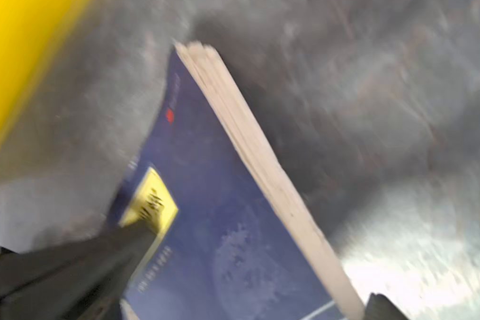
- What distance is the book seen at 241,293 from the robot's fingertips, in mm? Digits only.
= 58
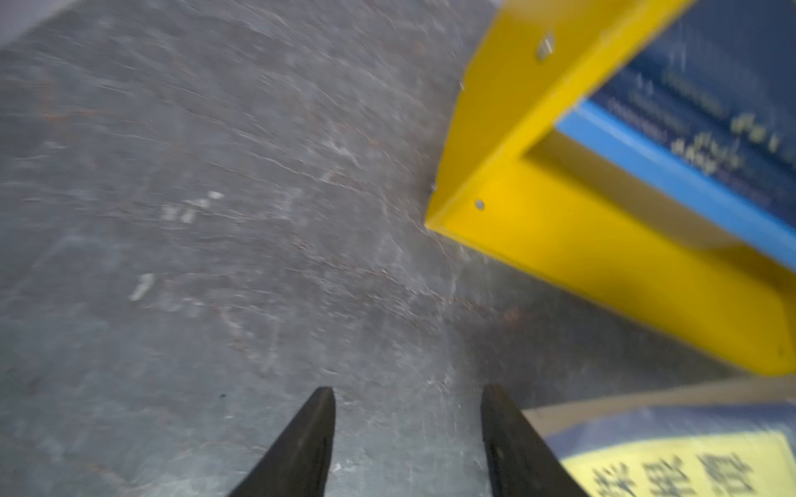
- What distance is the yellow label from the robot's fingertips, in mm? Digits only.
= 137
